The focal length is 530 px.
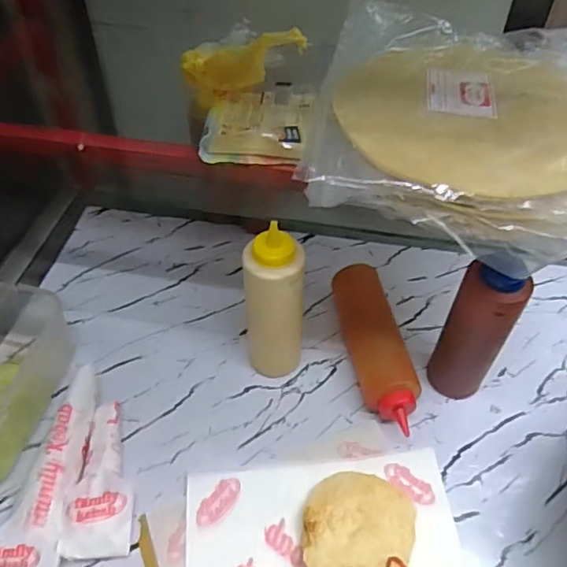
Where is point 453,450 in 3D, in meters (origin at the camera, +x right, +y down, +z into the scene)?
(0.174, 0.172, 0.546)

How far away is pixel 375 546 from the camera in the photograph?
1.504 feet

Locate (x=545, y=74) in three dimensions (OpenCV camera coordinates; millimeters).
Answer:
(226, -181, 459)

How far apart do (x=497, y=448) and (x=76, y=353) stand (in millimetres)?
469

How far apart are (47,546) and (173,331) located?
0.856 feet

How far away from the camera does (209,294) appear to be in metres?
0.683

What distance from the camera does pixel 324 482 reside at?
1.662 feet

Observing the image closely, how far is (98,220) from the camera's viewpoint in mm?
759

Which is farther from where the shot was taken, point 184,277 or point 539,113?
point 184,277

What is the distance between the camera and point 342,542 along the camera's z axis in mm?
465

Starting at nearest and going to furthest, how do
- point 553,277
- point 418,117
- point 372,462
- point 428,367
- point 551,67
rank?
1. point 418,117
2. point 551,67
3. point 372,462
4. point 428,367
5. point 553,277

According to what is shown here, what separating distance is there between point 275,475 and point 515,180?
1.148 feet

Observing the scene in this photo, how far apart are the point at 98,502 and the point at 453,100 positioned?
46.4 centimetres

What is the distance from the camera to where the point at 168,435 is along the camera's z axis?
0.553 metres

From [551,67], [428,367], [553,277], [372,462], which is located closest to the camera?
[551,67]

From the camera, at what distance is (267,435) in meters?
0.556

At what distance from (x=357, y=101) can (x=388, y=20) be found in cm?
12.8

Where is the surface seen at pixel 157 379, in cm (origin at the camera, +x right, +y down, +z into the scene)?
(-14.2, 10.9, 60.1)

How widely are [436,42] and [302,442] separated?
1.346 ft

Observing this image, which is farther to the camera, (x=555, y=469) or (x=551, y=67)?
(x=555, y=469)

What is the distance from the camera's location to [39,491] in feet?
1.568

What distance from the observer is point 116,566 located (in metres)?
0.468

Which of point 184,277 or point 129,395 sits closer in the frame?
point 129,395
